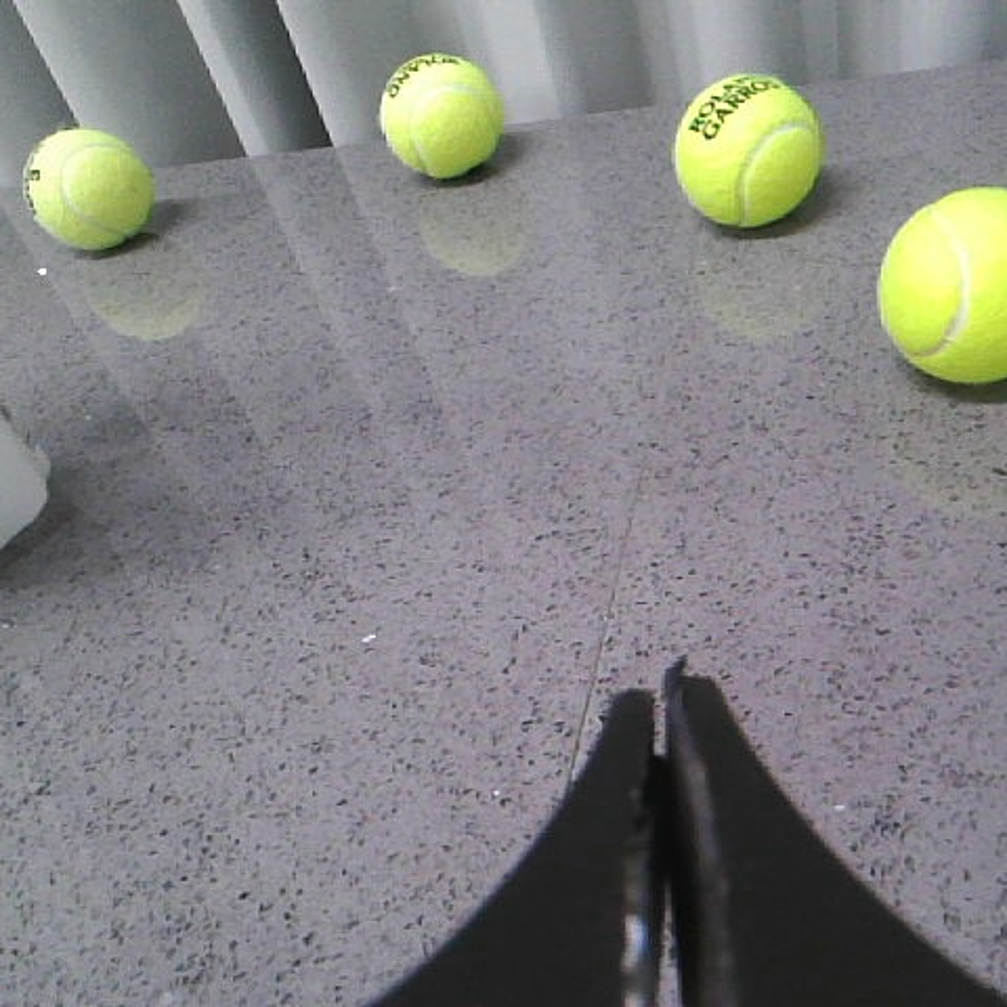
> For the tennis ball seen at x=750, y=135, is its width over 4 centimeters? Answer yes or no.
yes
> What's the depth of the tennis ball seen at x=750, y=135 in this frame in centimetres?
45.1
